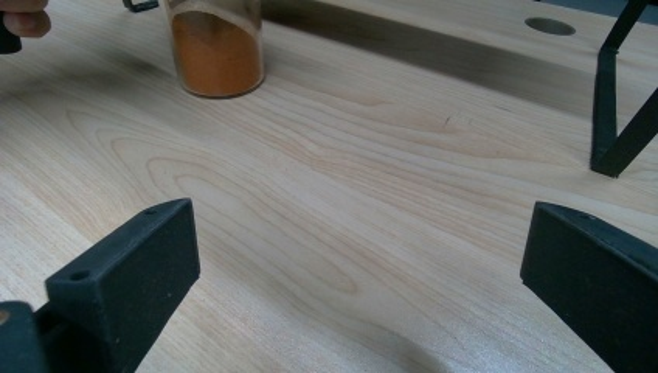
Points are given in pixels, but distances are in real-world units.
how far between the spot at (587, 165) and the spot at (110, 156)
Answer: 169 millimetres.
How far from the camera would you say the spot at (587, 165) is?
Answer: 122 millimetres.
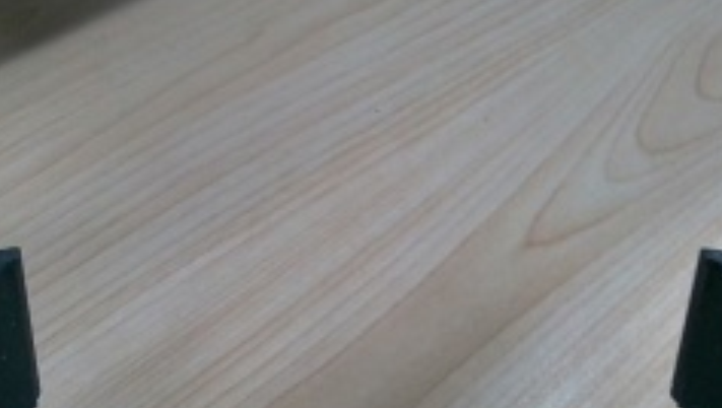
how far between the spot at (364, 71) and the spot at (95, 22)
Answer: 97 millimetres.
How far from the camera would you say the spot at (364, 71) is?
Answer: 184 millimetres.
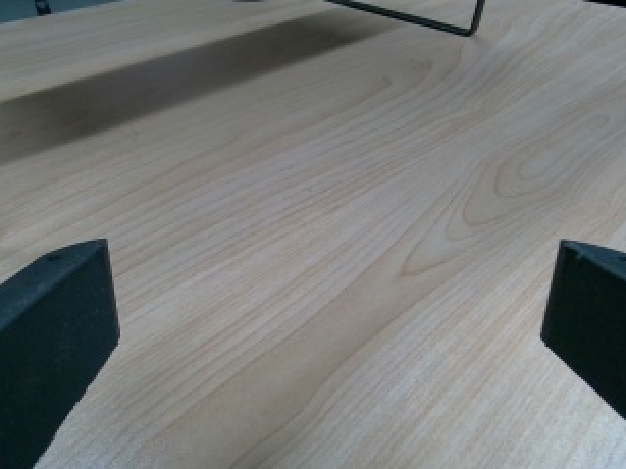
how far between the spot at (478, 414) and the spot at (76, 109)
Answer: 236 millimetres.
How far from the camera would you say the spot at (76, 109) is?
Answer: 231 millimetres.
